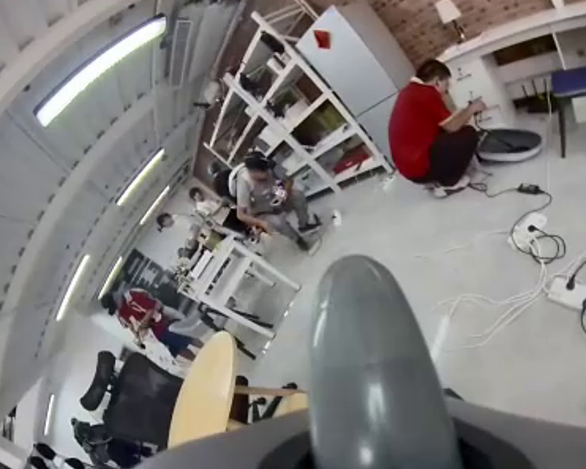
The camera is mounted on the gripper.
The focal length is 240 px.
Pixel (488,226) is at a depth of ninety-eight centimetres.
The distance from the camera to pixel (274,220) comes out to two hundred sixty-five centimetres.
Going straight from pixel (488,226) to pixel (274,220) covers two hundred seven centimetres.
